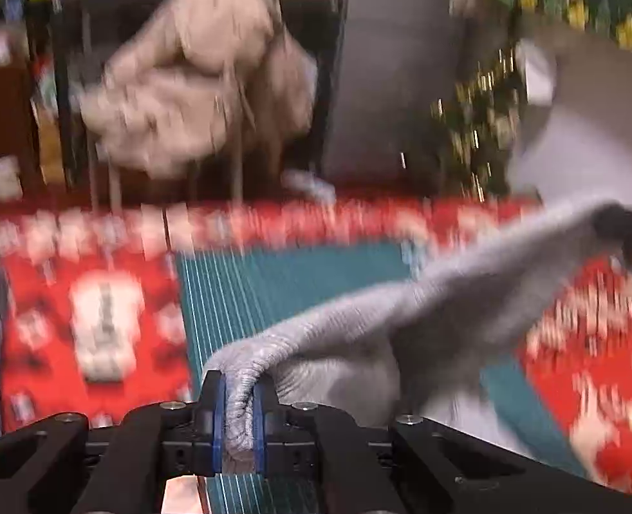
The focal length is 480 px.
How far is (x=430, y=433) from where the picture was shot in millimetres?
92

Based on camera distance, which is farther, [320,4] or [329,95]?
[329,95]

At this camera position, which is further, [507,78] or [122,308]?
[507,78]

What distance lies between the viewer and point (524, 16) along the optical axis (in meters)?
1.329

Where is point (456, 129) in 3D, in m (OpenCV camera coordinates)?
(0.504, -0.443, 1.599)

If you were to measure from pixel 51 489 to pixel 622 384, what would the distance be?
528mm

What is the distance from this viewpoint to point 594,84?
3.970 ft

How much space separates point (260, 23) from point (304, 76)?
341mm

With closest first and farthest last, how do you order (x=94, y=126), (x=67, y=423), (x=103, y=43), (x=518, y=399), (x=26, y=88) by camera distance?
(x=67, y=423)
(x=518, y=399)
(x=94, y=126)
(x=26, y=88)
(x=103, y=43)

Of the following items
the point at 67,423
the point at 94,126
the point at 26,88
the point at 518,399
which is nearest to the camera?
the point at 67,423

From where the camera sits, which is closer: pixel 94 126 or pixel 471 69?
pixel 94 126

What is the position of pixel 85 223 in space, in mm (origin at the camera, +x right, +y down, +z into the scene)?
(-269, -41, 515)

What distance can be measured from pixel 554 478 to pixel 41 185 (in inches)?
73.40

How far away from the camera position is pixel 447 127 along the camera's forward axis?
1628 millimetres

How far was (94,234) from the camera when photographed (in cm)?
50.2

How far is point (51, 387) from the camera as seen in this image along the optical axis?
12.63 inches

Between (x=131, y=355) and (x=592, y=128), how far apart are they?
1426 mm

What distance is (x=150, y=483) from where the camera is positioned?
0.069 meters

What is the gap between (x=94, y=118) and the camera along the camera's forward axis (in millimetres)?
1016

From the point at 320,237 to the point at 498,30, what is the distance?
137.0 cm

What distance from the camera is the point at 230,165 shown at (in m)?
1.210

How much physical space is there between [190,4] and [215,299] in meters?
0.874

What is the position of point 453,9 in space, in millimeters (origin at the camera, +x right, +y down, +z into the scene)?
(492, -828, 1427)
